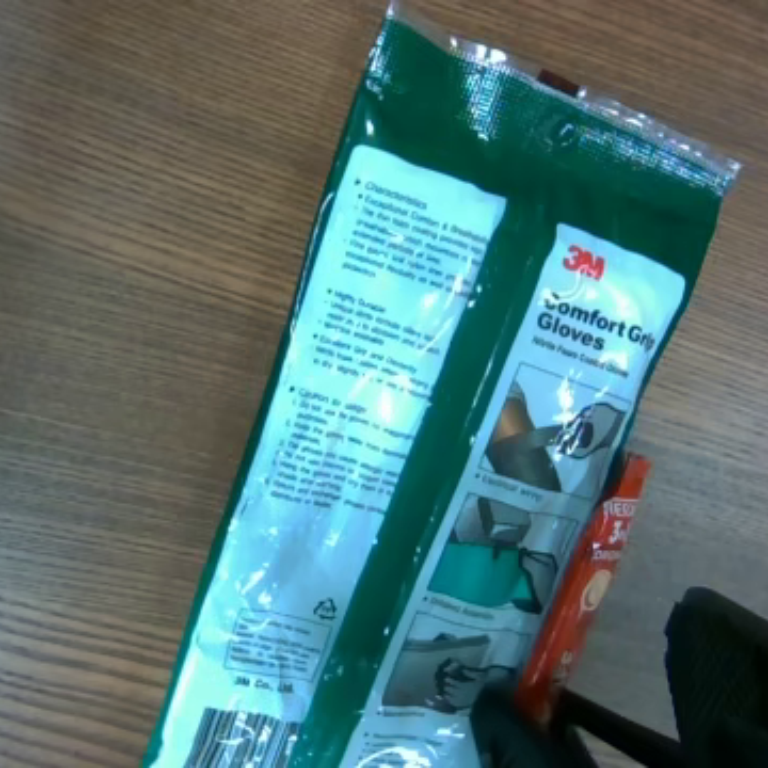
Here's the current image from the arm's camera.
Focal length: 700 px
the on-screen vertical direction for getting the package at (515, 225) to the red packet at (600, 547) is down
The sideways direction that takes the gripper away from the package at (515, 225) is left.
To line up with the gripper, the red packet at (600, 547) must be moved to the left in this image.
